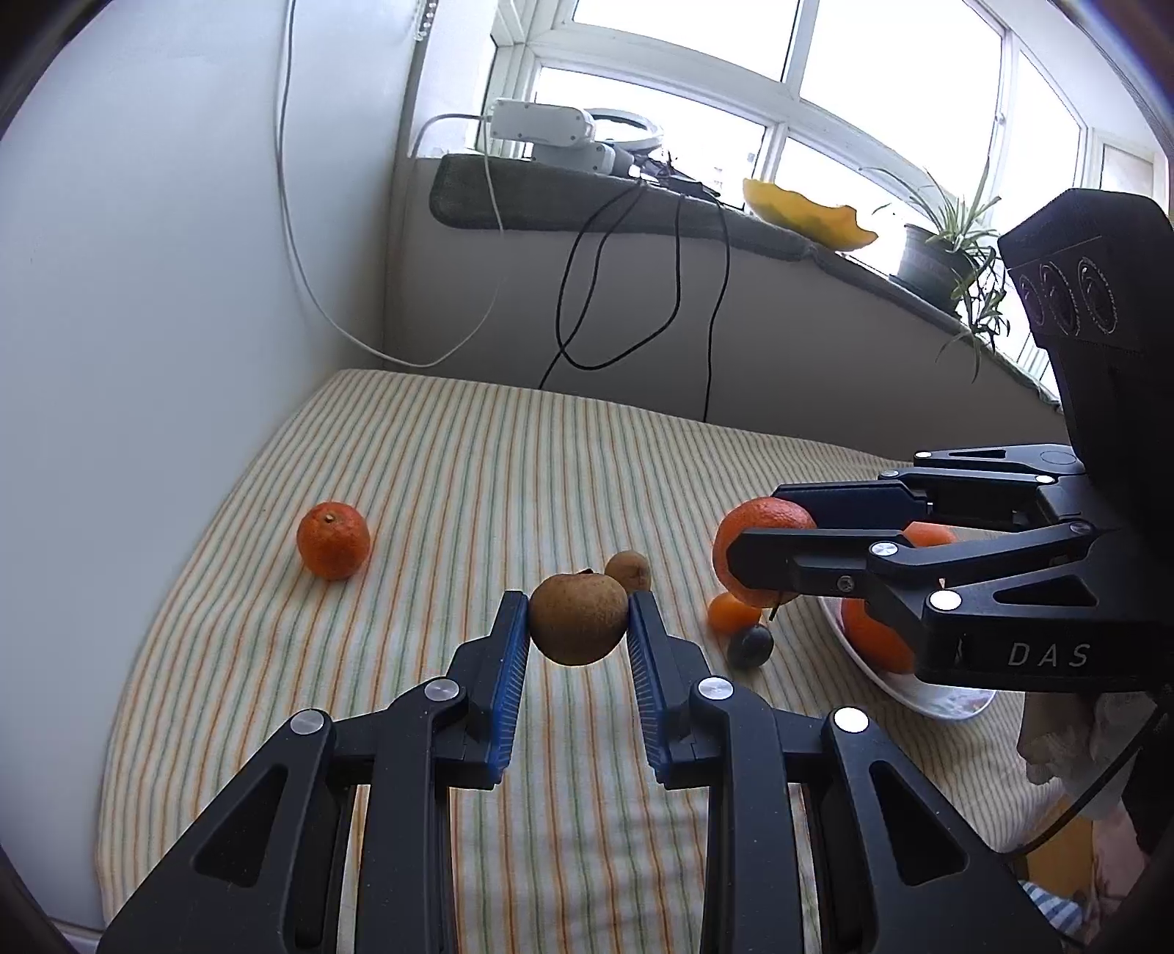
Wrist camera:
est. distance the striped cloth at pixel (441, 485) to the brown kiwi at pixel (578, 618) (cm) ... 18.6
the brown kiwi/the dark plum farther from lens ... dark plum
farther target (the loose mandarin, the striped cloth) ... striped cloth
viewer distance to the power strip (cm) ... 36.9
